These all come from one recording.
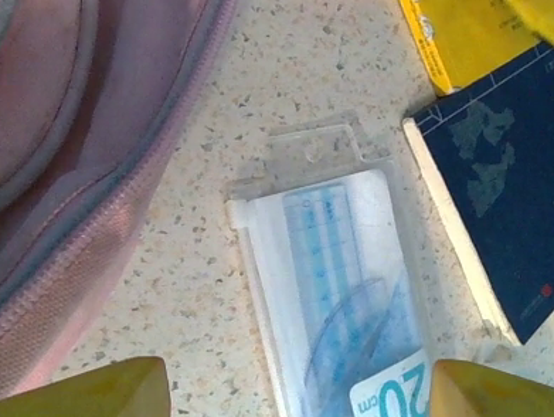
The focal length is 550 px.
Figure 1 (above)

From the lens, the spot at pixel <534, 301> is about twenty-nine centimetres away.
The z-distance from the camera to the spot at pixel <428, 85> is twenty-eight centimetres.
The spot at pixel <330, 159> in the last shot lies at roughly twenty-four centimetres from the camera.
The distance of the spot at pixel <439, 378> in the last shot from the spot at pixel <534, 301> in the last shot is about twenty-three centimetres.
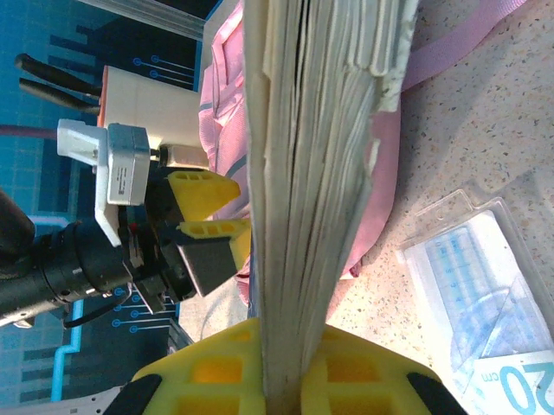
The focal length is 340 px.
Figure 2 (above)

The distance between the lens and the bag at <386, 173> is twenty-five centimetres.
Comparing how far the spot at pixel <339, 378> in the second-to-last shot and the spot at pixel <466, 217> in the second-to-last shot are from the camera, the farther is the spot at pixel <466, 217> in the second-to-last shot.
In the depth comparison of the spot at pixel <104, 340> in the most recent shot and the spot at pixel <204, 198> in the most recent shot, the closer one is the spot at pixel <204, 198> in the most recent shot.
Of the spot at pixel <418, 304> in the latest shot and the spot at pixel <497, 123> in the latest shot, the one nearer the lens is the spot at pixel <497, 123> in the latest shot.
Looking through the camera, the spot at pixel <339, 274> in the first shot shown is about twenty-four centimetres away.
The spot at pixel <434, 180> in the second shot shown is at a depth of twenty-five centimetres.
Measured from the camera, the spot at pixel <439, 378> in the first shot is nine centimetres away.
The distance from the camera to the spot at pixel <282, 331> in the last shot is six centimetres.
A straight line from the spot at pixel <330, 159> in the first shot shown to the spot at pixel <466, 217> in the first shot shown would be eight centimetres long.
